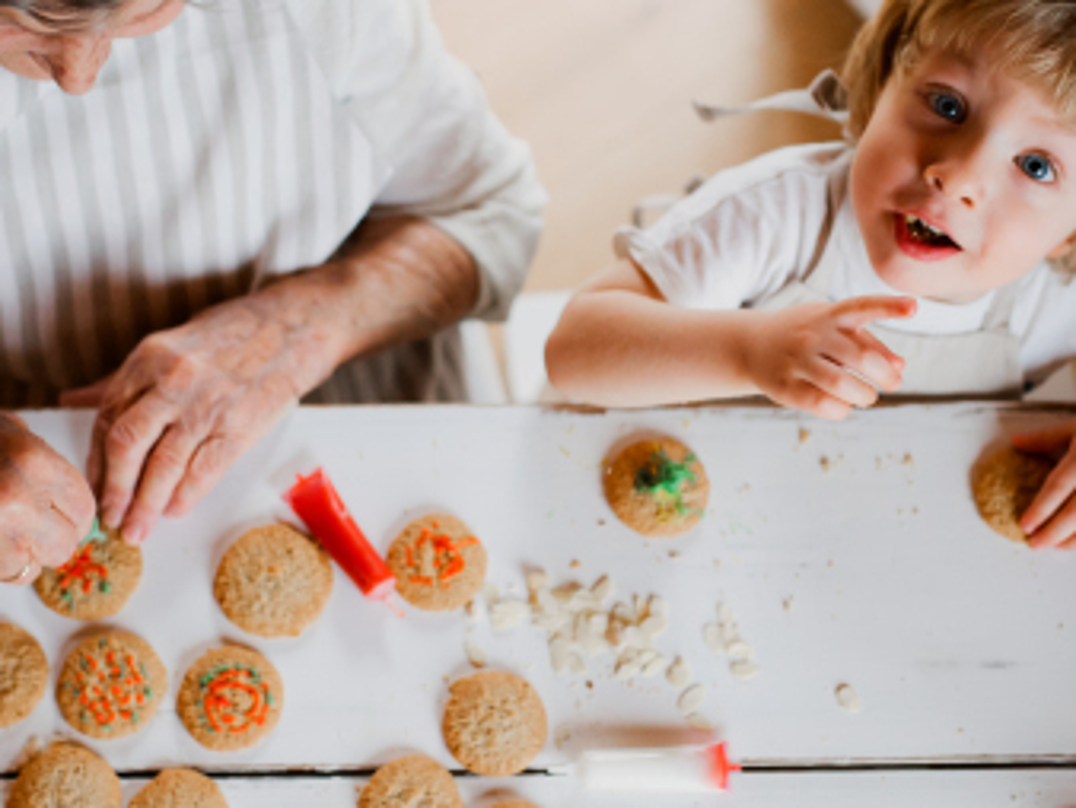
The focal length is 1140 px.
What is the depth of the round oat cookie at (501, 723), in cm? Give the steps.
Edges: (495, 669), (495, 776)
Actual size ≈ 8.6 cm
Size in the image = 776 − 669 = 107 px
Depth = focal length × actual size ÷ size in the image = 1140 × 8.6 ÷ 107 = 91.6 cm
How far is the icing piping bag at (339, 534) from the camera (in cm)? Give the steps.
Edges: (298, 476), (382, 600)
Actual size ≈ 12.5 cm
Size in the image = √((382 − 298)² + (600 − 476)²) = 150 px
Depth = focal length × actual size ÷ size in the image = 1140 × 12.5 ÷ 150 = 95.0 cm
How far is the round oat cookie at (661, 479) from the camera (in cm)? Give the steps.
Edges: (602, 485), (709, 485)
Actual size ≈ 9.2 cm
Size in the image = 709 − 602 = 107 px
Depth = focal length × actual size ÷ size in the image = 1140 × 9.2 ÷ 107 = 98.0 cm
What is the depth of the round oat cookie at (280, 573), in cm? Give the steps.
Edges: (214, 579), (332, 579)
Actual size ≈ 9.7 cm
Size in the image = 332 − 214 = 118 px
Depth = focal length × actual size ÷ size in the image = 1140 × 9.7 ÷ 118 = 93.7 cm
